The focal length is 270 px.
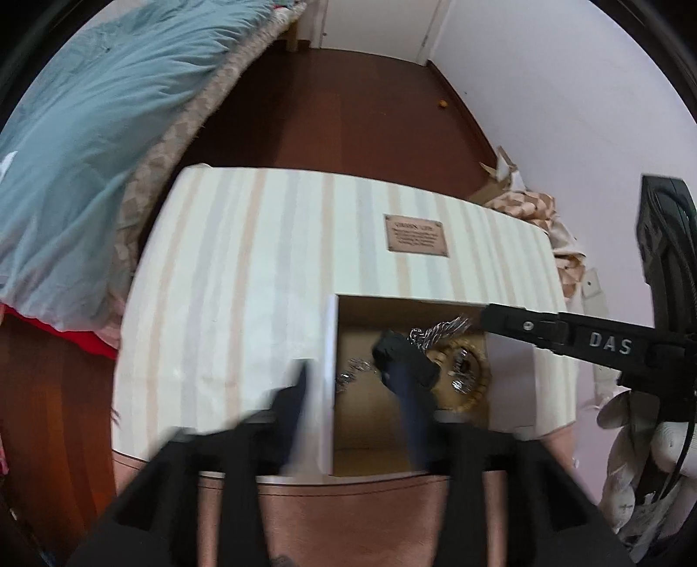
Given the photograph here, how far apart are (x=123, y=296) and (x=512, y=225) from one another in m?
0.557

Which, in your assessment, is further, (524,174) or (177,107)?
(524,174)

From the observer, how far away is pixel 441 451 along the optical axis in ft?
0.231

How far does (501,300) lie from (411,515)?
26.1cm

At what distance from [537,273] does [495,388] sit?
19.6 cm

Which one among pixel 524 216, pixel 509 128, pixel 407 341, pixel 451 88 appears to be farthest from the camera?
pixel 451 88

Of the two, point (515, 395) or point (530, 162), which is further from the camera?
point (530, 162)

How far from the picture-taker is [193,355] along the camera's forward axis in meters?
0.210

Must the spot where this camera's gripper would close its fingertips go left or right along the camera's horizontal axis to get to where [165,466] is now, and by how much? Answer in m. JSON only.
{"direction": "left", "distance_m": 0.054}

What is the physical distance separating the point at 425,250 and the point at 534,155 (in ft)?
3.207

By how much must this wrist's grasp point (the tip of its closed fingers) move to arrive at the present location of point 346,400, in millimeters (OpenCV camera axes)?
(-3, 56, 91)

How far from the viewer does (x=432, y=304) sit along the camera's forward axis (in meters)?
0.194

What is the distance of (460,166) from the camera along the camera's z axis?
105.6 centimetres

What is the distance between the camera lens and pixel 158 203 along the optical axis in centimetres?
33.8

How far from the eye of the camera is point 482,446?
0.064 metres

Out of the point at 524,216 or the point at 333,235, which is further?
the point at 524,216

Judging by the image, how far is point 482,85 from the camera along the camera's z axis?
3.261 feet

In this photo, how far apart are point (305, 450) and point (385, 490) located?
8.4cm

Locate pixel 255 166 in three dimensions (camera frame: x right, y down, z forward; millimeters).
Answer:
(-347, -470, 850)

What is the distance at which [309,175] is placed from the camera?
0.300 meters

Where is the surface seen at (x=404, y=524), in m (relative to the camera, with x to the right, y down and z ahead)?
(0.052, 0.220, 0.185)

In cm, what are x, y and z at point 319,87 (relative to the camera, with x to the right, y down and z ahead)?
(-16.5, -113.4, 112.5)

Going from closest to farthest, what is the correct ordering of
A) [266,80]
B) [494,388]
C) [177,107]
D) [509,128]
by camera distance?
[494,388] → [177,107] → [509,128] → [266,80]

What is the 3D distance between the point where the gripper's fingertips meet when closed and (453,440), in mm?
70

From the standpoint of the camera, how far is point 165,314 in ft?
0.711

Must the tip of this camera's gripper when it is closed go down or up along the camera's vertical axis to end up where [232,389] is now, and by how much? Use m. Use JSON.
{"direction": "down", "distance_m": 0.047}

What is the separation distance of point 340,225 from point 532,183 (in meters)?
1.003
